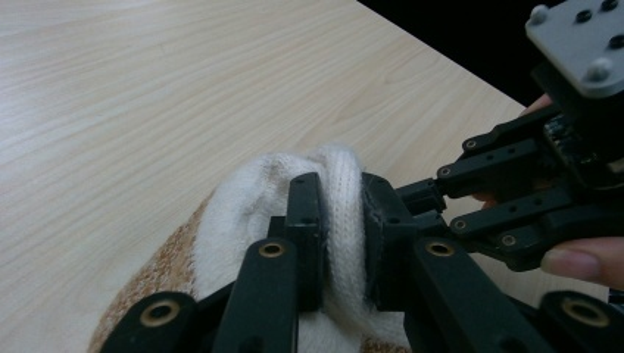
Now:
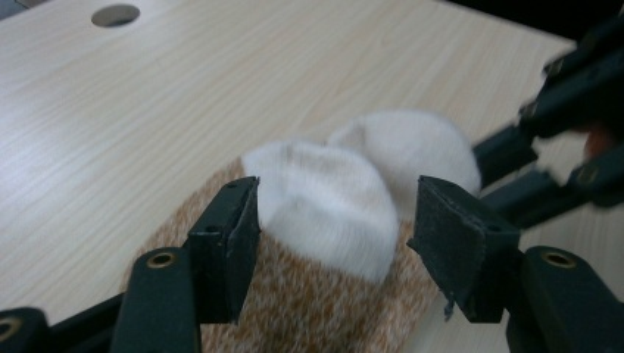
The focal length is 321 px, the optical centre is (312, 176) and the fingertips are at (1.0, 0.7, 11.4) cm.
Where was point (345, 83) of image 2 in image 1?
[346, 111]
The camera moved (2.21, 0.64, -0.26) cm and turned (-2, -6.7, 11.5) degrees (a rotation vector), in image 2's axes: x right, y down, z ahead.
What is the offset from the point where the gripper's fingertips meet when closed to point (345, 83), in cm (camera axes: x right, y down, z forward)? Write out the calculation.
In image 1: (346, 111)
Lens distortion: small
Corrected for the turn = (346, 111) rotated by (2, 6.7, -11.5) degrees = (370, 89)
Parallax in x = 370 - 345 = 25 px
Pixels from centre = 370 - 312 = 58 px
Depth = (focal length × move right - pixels from centre × move ahead) / parallax = (321 × 2.21 - 58 × (-0.26)) / 25 = (709.41 - (-15.08)) / 25 = 724.49 / 25 = 29.0 cm
Right of the camera = (x - centre x) × depth / focal length = (345 - 312) × 29.0 / 321 = 3.0 cm
Down from the camera = (y - centre y) × depth / focal length = (83 - 176) × 29.0 / 321 = -8.4 cm
Offset = (right, down, depth) - fingertips = (3.0, -8.4, 29.0) - (1.0, 0.7, 11.4) = (2.0, -9.1, 17.6) cm
Is that point where the fingertips would close? no
